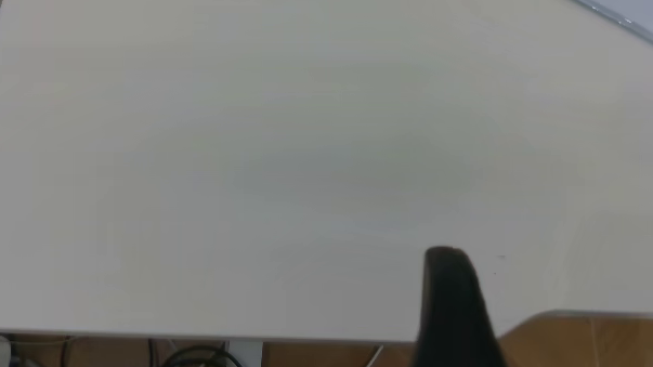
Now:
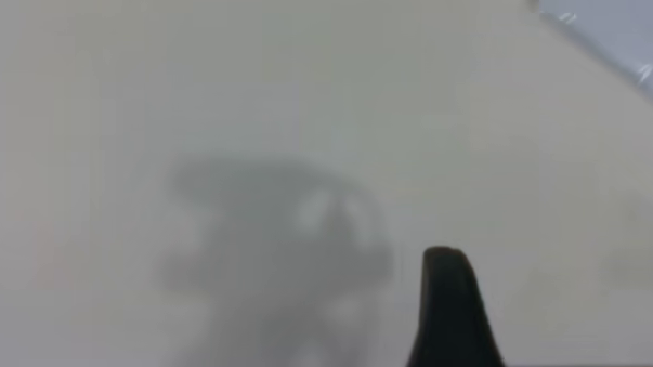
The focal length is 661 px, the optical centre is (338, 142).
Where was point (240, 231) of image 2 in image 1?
[292, 162]
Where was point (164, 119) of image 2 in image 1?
[226, 66]
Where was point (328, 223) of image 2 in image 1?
[379, 158]
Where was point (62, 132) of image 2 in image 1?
[134, 74]
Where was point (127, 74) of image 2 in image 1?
[197, 30]
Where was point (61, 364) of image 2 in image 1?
[104, 279]
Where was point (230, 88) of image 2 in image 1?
[288, 43]
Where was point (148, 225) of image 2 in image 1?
[204, 154]
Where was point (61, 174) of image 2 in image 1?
[129, 108]
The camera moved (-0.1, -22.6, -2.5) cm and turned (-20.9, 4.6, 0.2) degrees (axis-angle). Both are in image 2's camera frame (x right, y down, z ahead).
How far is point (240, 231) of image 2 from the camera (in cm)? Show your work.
Match in image 1: (292, 162)
Lens distortion: small
Without the rotation = (292, 162) rotated by (20.9, -4.6, -0.2) degrees = (233, -89)
Shift in y = -89 − 231 = -320 px
Pixels from centre = -89 − 142 = -231 px
Depth = (focal length × move down − pixels from centre × move ahead) ÷ shift = (661 × (-22.6) − (-231) × (-2.5)) ÷ (-320) = (-14938.6 − 577.5) ÷ (-320) = -15516.1 ÷ (-320) = 48.5 cm
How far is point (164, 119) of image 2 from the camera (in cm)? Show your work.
Match in image 1: (226, 66)
Lens distortion: small
Without the rotation = (226, 66) rotated by (20.9, -4.6, -0.2) degrees = (152, -205)
Shift in y = -205 − 119 = -324 px
Pixels from centre = -205 − 142 = -347 px
Depth = (focal length × move down − pixels from centre × move ahead) ÷ shift = (661 × (-22.6) − (-347) × (-2.5)) ÷ (-324) = (-14938.6 − 867.5) ÷ (-324) = -15806.1 ÷ (-324) = 48.8 cm
